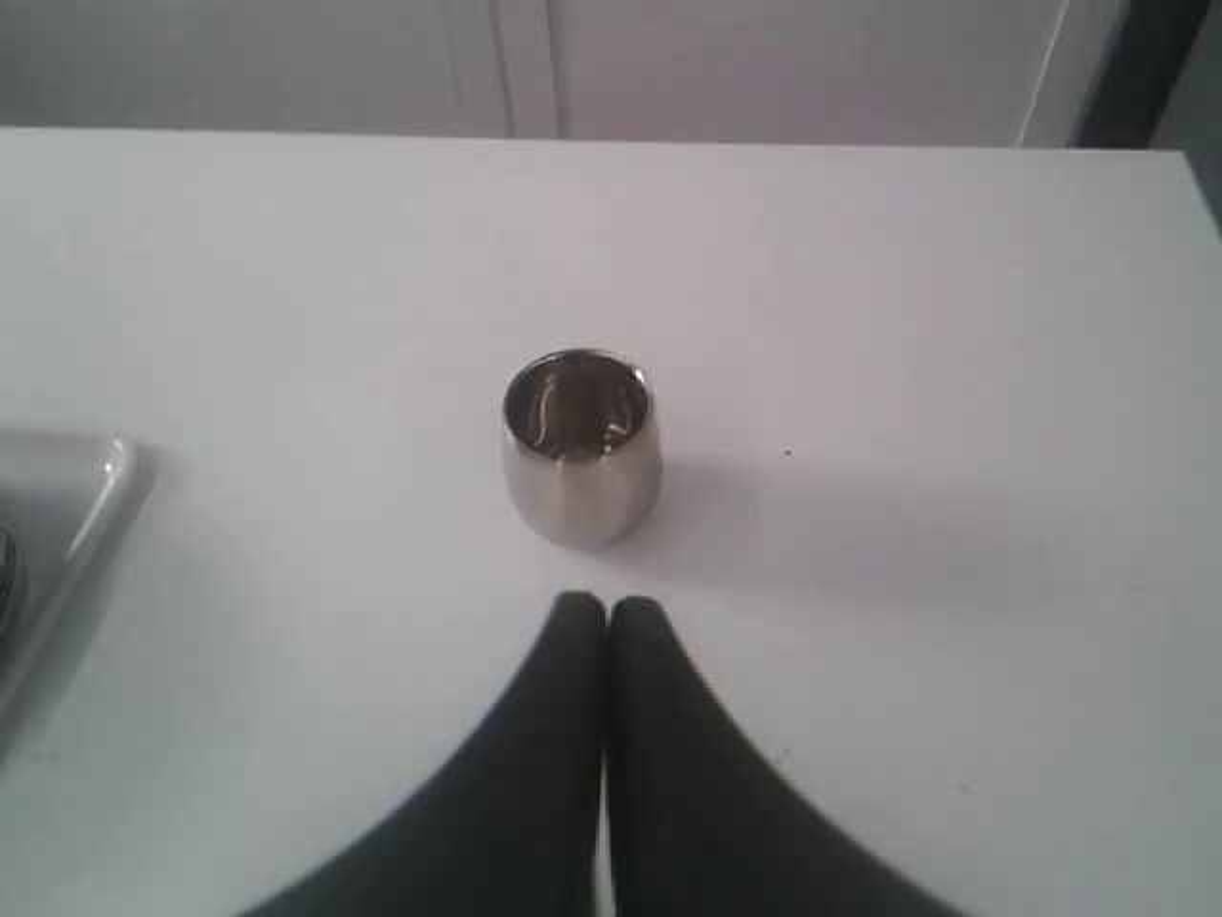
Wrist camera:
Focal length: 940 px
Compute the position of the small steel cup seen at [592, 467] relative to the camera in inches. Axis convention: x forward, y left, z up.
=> (15.8, 0.3, -0.8)
